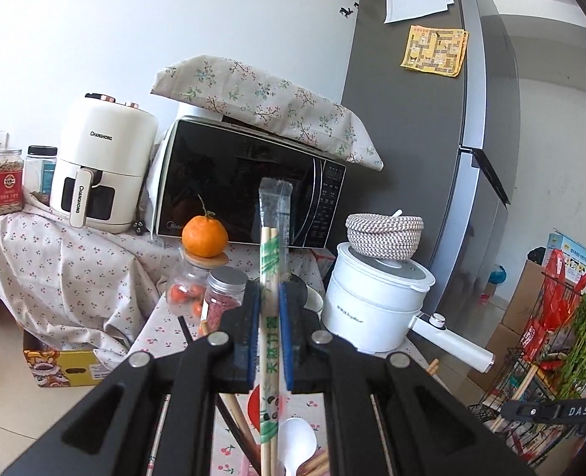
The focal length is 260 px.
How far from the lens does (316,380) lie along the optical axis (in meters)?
0.068

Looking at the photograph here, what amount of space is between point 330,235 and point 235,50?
0.735m

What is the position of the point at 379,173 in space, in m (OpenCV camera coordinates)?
(0.285, -0.204, 0.777)

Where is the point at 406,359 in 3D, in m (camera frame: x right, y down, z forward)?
(0.036, 0.038, 0.068)

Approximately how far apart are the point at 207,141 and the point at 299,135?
8.17 inches

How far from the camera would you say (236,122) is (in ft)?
1.598

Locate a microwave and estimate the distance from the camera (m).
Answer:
(247, 180), 0.535 m

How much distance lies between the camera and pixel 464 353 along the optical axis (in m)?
0.368

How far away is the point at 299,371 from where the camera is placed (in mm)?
71

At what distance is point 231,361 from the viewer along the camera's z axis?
0.237 ft

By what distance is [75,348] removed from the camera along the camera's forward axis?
38.9 cm

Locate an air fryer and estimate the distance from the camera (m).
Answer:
(102,163), 0.397 m

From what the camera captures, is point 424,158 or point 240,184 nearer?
point 240,184

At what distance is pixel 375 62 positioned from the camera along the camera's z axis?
2.510ft

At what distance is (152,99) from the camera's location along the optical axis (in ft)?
2.029

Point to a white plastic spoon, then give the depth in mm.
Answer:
(296, 441), 151 mm

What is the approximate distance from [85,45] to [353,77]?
101.4 cm

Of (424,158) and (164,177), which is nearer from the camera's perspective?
(164,177)

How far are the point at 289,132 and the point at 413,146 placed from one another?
1.320ft

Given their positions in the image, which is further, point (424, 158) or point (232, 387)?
point (424, 158)
